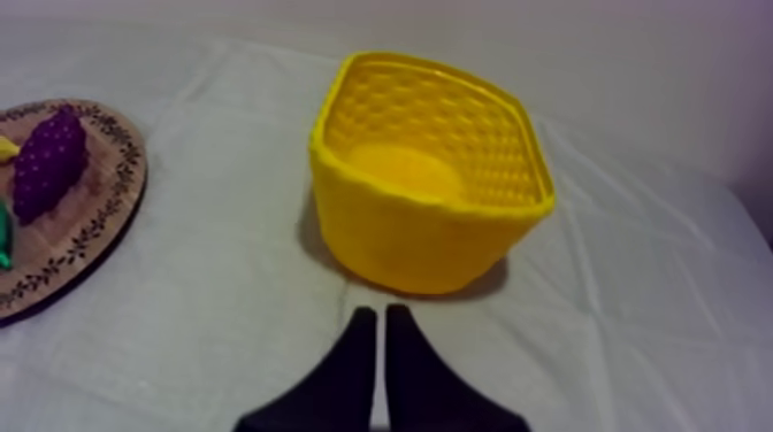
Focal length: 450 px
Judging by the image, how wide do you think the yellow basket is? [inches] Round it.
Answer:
6 in.
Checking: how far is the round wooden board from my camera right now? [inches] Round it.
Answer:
11 in.
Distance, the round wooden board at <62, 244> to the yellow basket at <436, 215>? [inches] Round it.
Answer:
11 in.
